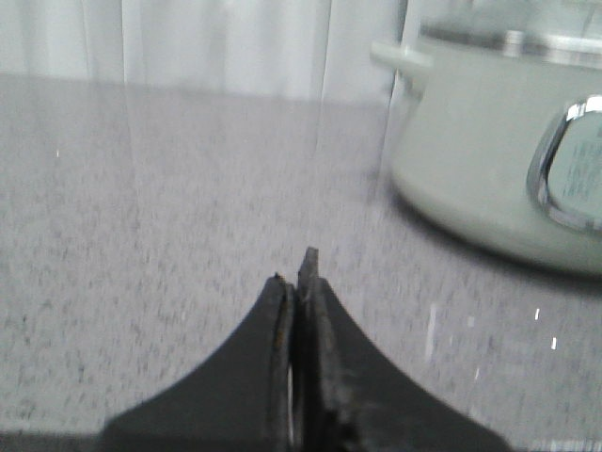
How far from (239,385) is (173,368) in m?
0.154

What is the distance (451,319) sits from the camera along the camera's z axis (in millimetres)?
257

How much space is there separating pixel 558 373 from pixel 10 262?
303 millimetres

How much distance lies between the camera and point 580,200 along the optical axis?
0.266 metres

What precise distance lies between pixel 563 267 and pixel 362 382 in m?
0.278

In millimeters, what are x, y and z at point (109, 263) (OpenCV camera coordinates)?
(-116, 35, 280)

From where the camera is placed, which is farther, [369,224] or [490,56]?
[369,224]

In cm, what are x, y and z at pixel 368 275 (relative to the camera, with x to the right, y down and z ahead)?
(4.2, 4.4, 29.2)

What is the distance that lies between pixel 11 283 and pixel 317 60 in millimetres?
588

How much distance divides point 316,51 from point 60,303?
59.2 cm

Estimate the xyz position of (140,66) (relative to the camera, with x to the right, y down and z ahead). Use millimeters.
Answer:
(-256, -220, 738)

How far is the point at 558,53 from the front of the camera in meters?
0.259

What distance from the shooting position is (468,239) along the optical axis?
329mm

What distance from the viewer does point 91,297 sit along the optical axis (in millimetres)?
249

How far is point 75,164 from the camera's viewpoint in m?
0.421

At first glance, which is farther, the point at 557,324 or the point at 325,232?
the point at 325,232

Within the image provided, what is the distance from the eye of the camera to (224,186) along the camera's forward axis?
0.404 metres

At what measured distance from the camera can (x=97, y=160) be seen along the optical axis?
0.435 metres

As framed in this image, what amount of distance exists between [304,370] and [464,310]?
0.633 feet

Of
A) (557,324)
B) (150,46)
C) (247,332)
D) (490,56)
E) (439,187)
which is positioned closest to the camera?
(247,332)

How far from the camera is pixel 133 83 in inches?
29.56

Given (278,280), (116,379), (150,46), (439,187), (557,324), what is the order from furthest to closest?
(150,46)
(439,187)
(557,324)
(116,379)
(278,280)
